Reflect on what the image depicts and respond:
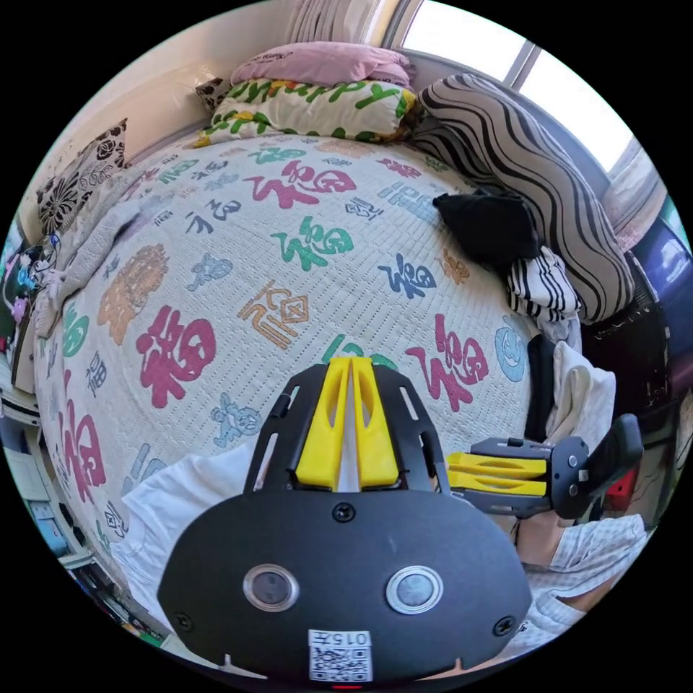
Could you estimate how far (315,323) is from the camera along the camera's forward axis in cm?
21.7

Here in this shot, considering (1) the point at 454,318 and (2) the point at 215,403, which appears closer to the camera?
(2) the point at 215,403

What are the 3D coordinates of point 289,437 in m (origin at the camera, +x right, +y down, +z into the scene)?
(-0.024, 0.033, 0.072)

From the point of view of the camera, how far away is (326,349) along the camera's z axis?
210 mm

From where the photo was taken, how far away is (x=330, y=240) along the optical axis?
25.5 centimetres

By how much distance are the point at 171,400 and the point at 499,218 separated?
505mm

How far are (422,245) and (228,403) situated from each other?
0.342m

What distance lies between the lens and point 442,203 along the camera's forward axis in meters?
0.292

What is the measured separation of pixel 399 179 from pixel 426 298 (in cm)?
35.0

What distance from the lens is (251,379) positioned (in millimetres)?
190

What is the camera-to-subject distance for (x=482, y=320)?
0.856ft

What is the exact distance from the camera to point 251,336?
0.664 feet

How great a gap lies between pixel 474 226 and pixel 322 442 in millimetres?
373

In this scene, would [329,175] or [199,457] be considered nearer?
[199,457]

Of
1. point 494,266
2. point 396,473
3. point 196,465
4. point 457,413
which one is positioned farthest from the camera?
point 494,266

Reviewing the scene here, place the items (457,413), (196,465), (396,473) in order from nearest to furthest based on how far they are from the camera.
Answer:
(396,473)
(196,465)
(457,413)

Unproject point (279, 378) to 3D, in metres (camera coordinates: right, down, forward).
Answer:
(-0.071, 0.026, 0.195)

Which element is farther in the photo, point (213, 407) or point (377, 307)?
point (377, 307)

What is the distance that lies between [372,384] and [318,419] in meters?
0.033

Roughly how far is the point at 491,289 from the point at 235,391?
403 mm

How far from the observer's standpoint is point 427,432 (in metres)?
0.074

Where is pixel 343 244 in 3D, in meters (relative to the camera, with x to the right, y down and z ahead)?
(-0.009, -0.150, 0.256)

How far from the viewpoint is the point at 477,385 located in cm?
22.8
